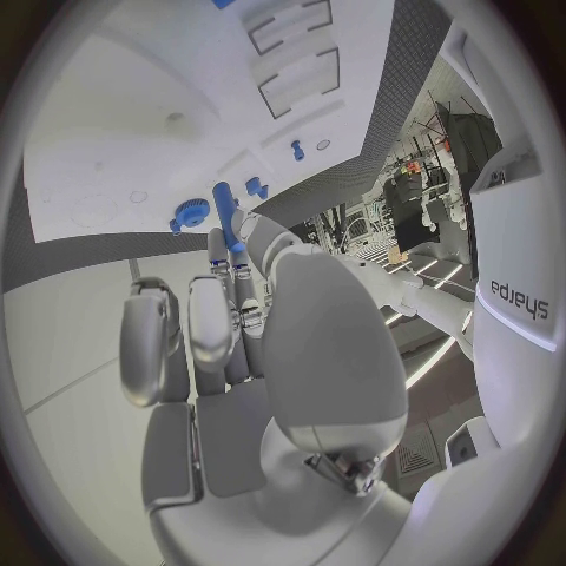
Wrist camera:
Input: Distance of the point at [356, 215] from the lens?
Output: About 2452mm
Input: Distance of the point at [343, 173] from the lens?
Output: About 326mm
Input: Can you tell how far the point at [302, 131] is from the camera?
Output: About 163mm
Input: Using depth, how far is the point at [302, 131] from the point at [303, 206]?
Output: About 313mm
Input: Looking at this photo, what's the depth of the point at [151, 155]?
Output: About 106mm
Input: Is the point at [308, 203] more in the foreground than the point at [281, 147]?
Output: No
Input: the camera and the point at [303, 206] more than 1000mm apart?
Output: No
